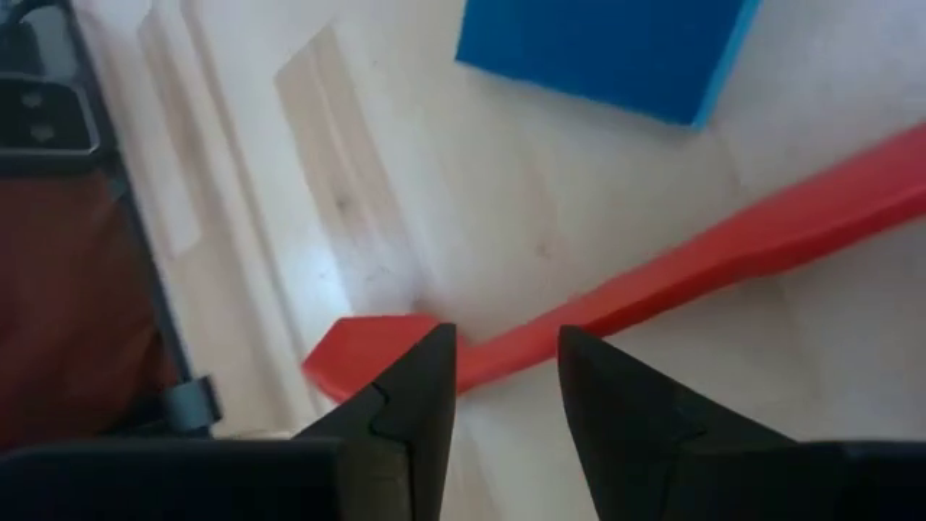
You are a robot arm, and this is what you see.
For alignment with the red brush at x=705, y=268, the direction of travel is right.
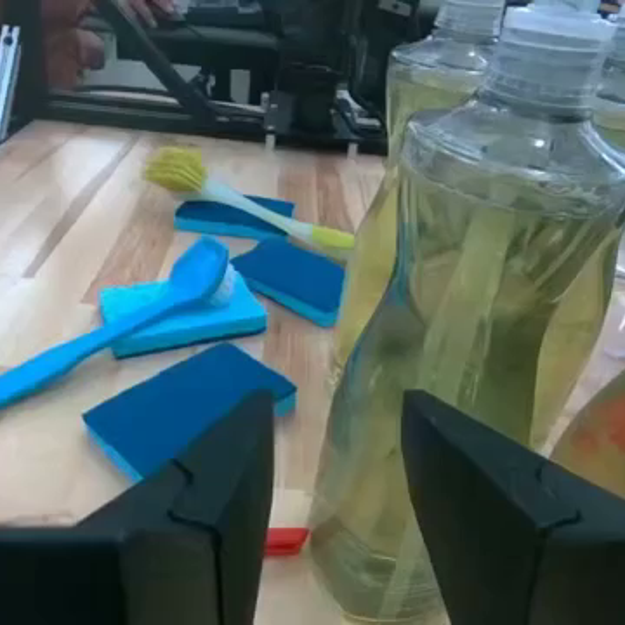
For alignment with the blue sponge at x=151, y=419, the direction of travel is left.
